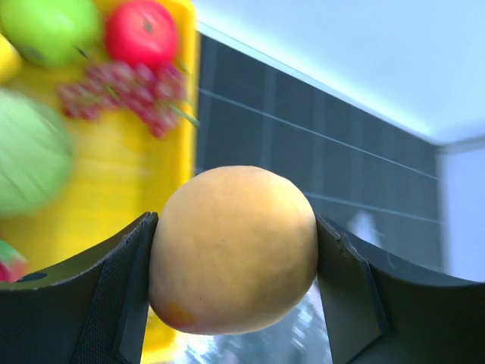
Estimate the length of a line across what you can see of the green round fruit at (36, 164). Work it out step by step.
Physical size ≈ 8.3 cm
Edges: (36, 101), (36, 208)
Size in the image = 208 - 101 = 107 px
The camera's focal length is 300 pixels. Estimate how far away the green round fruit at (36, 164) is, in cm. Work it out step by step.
Depth = focal length * physical size / size in the image = 300 * 8.3 / 107 = 23.3 cm
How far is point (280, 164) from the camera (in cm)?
44.7
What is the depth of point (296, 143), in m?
0.47
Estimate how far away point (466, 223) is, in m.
0.73
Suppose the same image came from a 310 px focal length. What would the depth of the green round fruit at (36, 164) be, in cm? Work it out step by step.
Depth = focal length * physical size / size in the image = 310 * 8.3 / 107 = 24.0 cm
